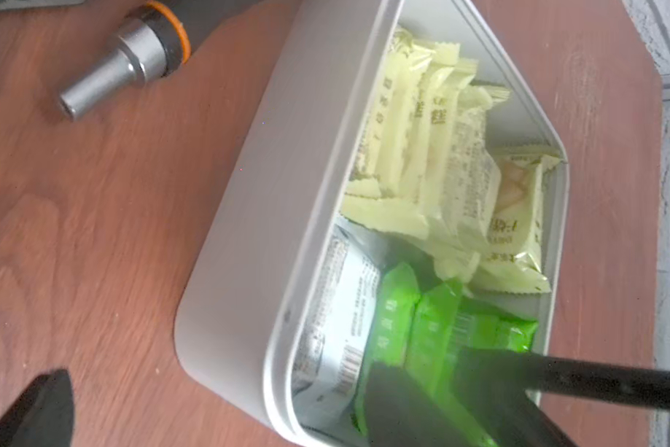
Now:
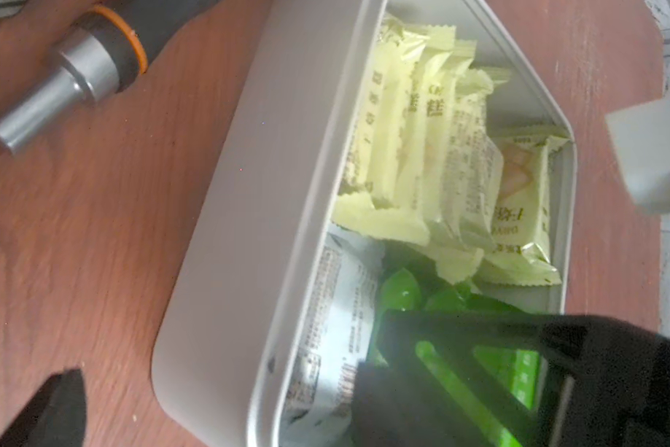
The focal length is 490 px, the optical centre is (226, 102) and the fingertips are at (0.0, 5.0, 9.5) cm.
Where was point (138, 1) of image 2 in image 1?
out of view
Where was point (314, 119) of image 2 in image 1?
[329, 116]
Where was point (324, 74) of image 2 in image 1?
[339, 76]
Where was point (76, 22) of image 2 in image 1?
[132, 14]
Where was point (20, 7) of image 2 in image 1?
out of view
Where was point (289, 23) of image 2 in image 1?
[310, 32]
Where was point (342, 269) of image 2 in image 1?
[347, 258]
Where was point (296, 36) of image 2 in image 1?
[316, 43]
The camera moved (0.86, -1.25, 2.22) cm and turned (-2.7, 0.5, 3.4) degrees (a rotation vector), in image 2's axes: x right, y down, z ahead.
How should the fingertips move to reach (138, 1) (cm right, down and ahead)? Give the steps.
Match in image 1: out of view, so can't triangulate
Estimated depth: about 14.7 cm
Right of the camera = (x - centre x) * depth / focal length = (138 - 226) * 14.7 / 490 = -2.6 cm
Down from the camera = (y - centre y) * depth / focal length = (1 - 102) * 14.7 / 490 = -3.0 cm
Offset = (right, down, depth) - fingertips = (-2.6, -3.0, 14.7) - (0.0, 5.0, 9.5) = (-2.6, -8.0, 5.2) cm
Between the fingers? no
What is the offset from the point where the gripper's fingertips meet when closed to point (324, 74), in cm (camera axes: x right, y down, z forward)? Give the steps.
Match in image 1: (339, 76)
Lens distortion: small
Without the rotation = (339, 76) rotated by (2.7, -0.5, -3.4) degrees = (333, 46)
Parallax in y = 46 - 74 = -28 px
Pixels from centre = 46 - 102 = -56 px
Depth = (focal length * move down - pixels from centre * move ahead) / parallax = (490 * (-1.25) - (-56) * 2.22) / (-28) = (-612.5 - (-124.32)) / (-28) = -488.18 / (-28) = 17.4 cm
Right of the camera = (x - centre x) * depth / focal length = (324 - 226) * 17.4 / 490 = 3.5 cm
Down from the camera = (y - centre y) * depth / focal length = (74 - 102) * 17.4 / 490 = -1.0 cm
Offset = (right, down, depth) - fingertips = (3.5, -1.0, 17.4) - (0.0, 5.0, 9.5) = (3.5, -6.0, 7.9) cm
Between the fingers? no
